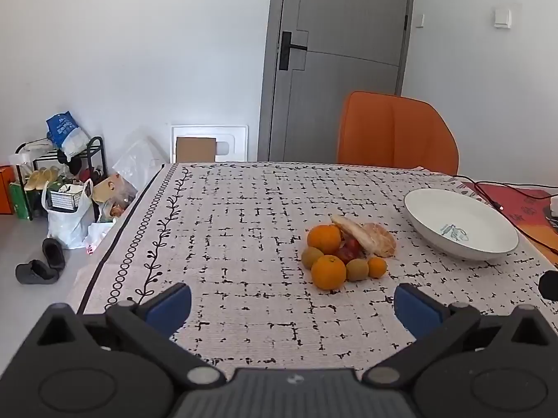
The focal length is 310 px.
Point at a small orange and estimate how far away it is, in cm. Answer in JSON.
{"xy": [328, 271], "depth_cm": 31.9}
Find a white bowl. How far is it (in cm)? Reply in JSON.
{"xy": [466, 228], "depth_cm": 47.3}
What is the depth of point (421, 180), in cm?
64.8
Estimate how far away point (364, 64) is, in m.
1.71
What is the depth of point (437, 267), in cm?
37.7
